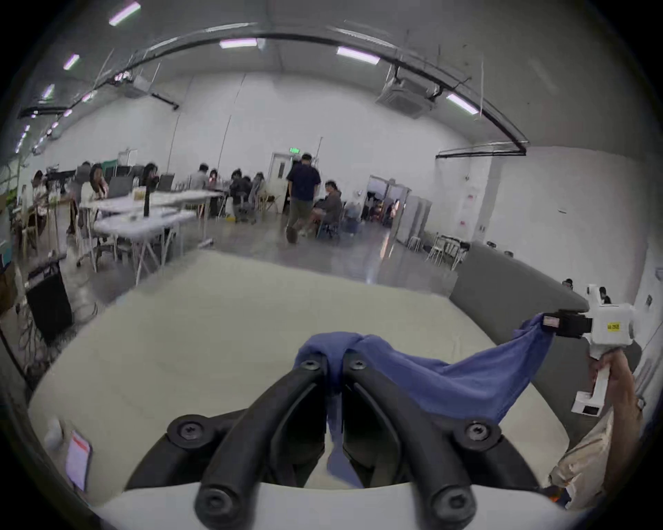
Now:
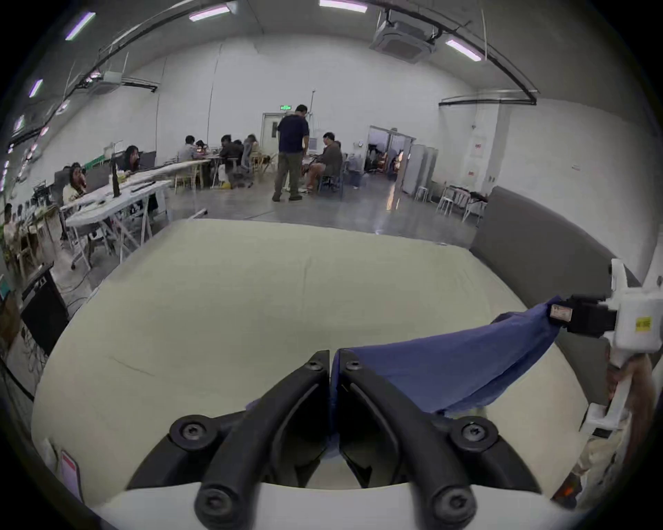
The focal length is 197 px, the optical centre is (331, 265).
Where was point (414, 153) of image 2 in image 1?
[409, 203]
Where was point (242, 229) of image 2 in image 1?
[255, 268]
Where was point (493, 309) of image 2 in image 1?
[463, 347]
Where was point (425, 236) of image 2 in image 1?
[414, 284]
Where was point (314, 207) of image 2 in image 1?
[311, 250]
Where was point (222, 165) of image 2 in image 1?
[230, 198]
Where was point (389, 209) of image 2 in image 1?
[382, 257]
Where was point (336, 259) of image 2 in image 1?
[333, 302]
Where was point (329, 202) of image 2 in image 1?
[326, 246]
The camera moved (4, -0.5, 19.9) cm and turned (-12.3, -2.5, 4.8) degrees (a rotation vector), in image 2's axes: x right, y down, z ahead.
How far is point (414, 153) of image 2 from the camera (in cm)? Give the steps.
In image 1: (409, 203)
Lens distortion: too large to triangulate
Estimated depth ≈ 560.8 cm
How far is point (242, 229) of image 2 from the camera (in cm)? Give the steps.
In image 1: (255, 268)
Lens distortion: too large to triangulate
Estimated depth ≈ 94.8 cm
